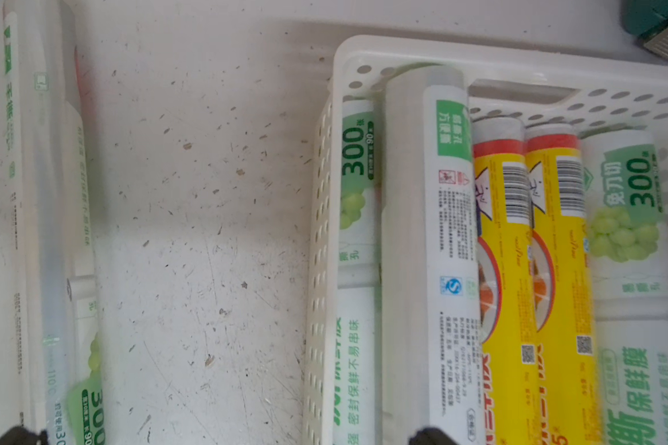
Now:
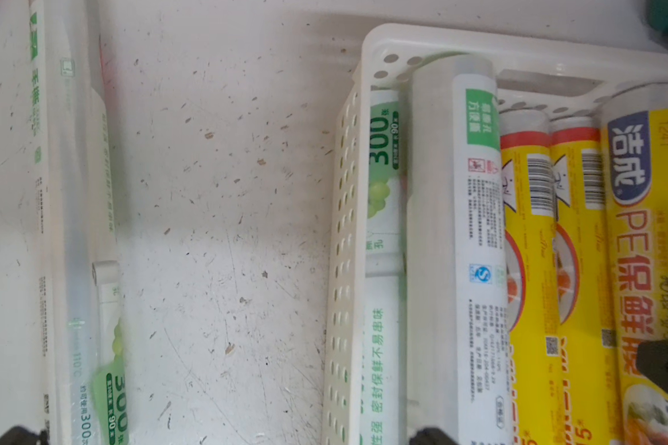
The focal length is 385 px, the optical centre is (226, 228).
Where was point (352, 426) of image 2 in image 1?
[325, 439]
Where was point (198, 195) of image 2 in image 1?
[176, 207]
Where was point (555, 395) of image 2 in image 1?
[531, 403]
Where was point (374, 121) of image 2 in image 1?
[349, 132]
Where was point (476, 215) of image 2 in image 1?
[447, 227]
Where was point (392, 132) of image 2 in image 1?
[367, 142]
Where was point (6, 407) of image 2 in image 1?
out of view
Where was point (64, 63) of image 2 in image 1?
[38, 77]
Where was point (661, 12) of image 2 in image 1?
[636, 17]
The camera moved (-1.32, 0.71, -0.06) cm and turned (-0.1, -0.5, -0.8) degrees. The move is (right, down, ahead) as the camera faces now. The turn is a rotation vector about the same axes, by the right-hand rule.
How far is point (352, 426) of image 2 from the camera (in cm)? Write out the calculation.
In image 1: (325, 439)
Lens distortion: small, but non-square pixels can throw off triangulation
Estimated depth ≈ 18.7 cm
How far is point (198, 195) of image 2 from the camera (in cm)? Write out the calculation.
In image 1: (176, 207)
Lens distortion: small
With the camera's turn undone = (176, 207) rotated by (0.1, 0.5, 0.8) degrees = (180, 206)
Disparity in x = 180 - 198 = -18 px
Pixels from centre = 180 - 226 = -46 px
Depth = (focal length * move right - pixels from centre * move ahead) / disparity = (385 * (-1.32) - (-46) * (-0.06)) / (-18) = (-508.2 - 2.76) / (-18) = -510.96 / (-18) = 28.4 cm
